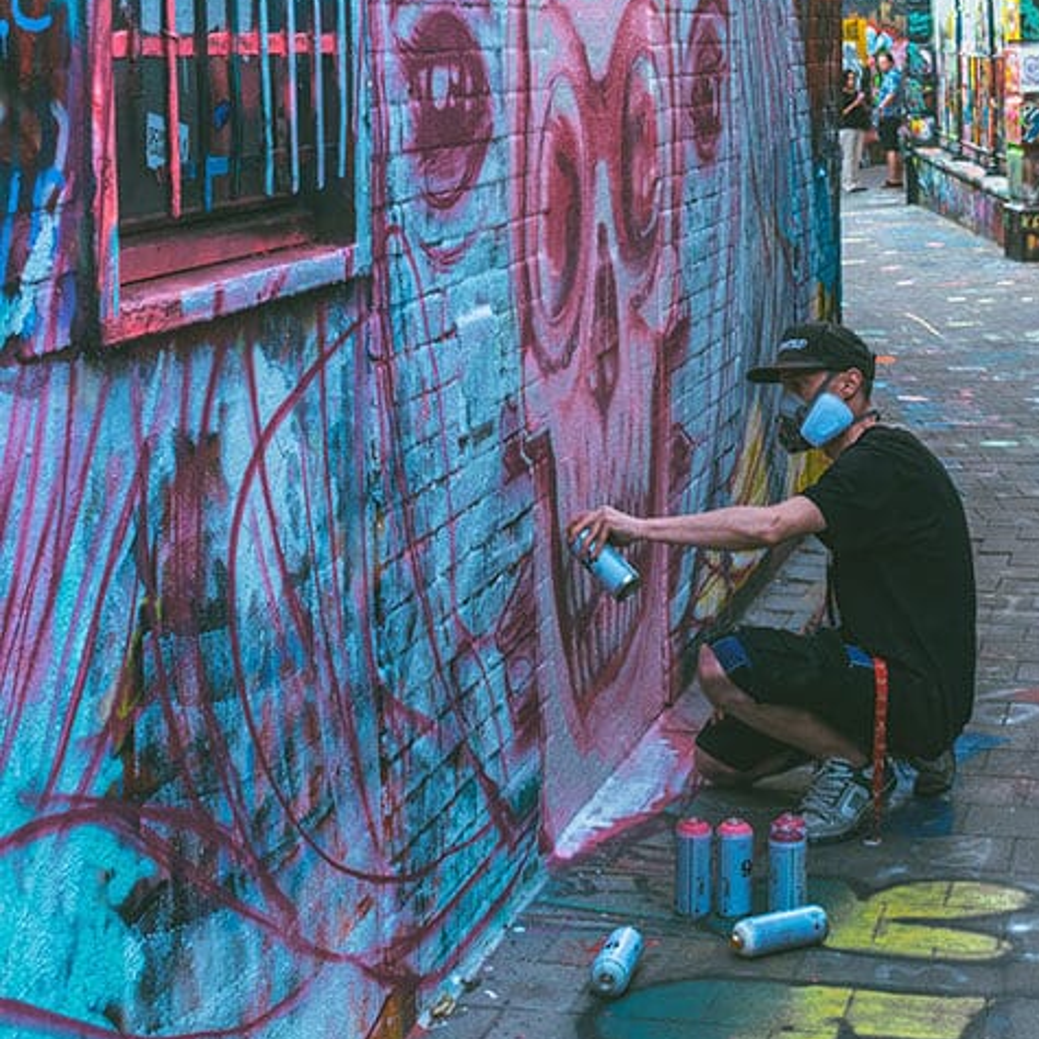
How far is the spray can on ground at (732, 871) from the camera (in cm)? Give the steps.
Opposite edges: (735, 818), (733, 923)
True span: about 24.3 cm
Apparent span = sqrt((735 - 733)^2 + (923 - 818)^2) = 105 px
Focal length: about 2190 px
Distance from the camera = focal length * true span / apparent span = 2190 * 24.3 / 105 = 506.8 cm
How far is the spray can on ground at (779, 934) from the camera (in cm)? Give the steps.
Opposite edges: (730, 942), (828, 921)
True span: about 22.2 cm
Apparent span = sqrt((828 - 730)^2 + (942 - 921)^2) = 100 px
Distance from the camera = focal length * true span / apparent span = 2190 * 22.2 / 100 = 486.2 cm
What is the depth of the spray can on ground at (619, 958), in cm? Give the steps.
Opposite edges: (632, 927), (599, 998)
True span: about 16.6 cm
Apparent span = sqrt((632 - 599)^2 + (998 - 927)^2) = 78 px
Distance from the camera = focal length * true span / apparent span = 2190 * 16.6 / 78 = 466.1 cm
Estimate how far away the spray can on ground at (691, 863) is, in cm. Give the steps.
Opposite edges: (694, 817), (692, 920)
True span: about 23.6 cm
Apparent span = sqrt((694 - 692)^2 + (920 - 817)^2) = 103 px
Distance from the camera = focal length * true span / apparent span = 2190 * 23.6 / 103 = 501.8 cm
